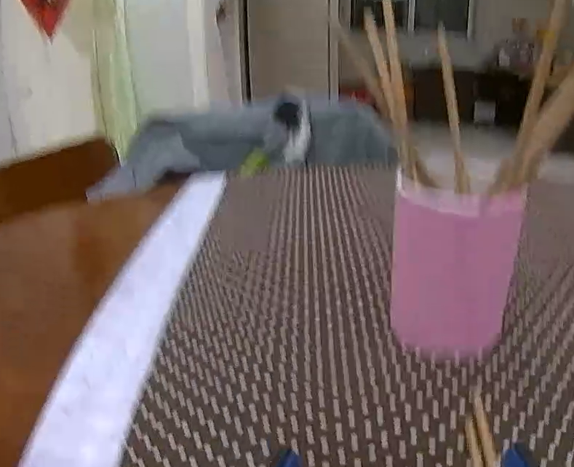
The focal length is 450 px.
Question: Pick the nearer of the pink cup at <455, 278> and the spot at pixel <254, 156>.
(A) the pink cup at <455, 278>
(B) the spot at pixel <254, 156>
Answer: A

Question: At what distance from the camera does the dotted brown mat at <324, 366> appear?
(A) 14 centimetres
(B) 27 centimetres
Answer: B

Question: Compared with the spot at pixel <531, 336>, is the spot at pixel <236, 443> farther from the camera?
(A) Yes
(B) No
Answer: B

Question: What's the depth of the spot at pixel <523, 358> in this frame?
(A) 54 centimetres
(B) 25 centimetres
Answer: B

